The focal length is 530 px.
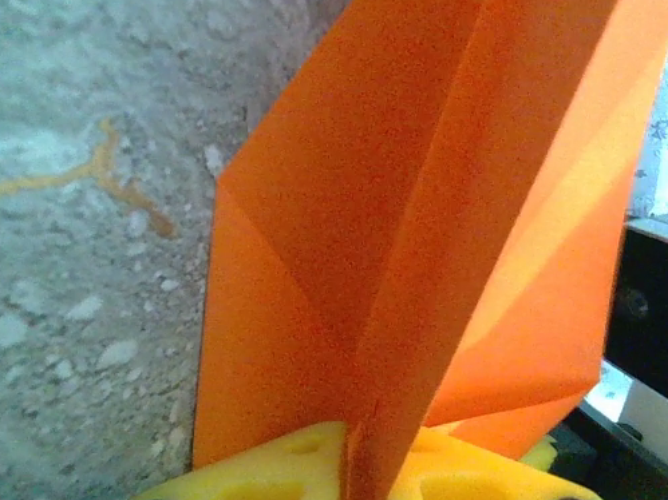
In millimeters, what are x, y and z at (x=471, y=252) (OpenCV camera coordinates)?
(17, 0, 65)

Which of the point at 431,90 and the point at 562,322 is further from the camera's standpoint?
the point at 562,322

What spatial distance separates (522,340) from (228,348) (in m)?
0.068

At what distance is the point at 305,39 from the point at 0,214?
0.039 m

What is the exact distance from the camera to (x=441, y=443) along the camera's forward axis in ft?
0.255

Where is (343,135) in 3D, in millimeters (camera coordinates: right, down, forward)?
(1, -16, 72)

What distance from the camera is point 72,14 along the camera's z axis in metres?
0.040

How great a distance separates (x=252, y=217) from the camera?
65mm

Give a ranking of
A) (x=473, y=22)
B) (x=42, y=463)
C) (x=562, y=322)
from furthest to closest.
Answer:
(x=562, y=322) > (x=473, y=22) > (x=42, y=463)

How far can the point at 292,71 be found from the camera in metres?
0.063

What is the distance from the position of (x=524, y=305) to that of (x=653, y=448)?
82 millimetres

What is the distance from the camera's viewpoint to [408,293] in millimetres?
77

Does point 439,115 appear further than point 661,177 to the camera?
No

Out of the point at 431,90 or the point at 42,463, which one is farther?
the point at 431,90

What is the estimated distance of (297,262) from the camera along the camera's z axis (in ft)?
0.242

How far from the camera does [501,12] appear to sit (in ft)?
0.227

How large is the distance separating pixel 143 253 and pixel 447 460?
0.049 m

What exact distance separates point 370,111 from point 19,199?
4.6 centimetres

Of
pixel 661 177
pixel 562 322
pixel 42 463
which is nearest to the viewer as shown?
pixel 42 463

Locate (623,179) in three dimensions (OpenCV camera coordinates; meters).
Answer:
(0.058, -0.014, 0.103)

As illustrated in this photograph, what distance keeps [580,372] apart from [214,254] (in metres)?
0.096

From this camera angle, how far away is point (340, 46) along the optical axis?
6.7cm

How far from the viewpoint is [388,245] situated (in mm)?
82
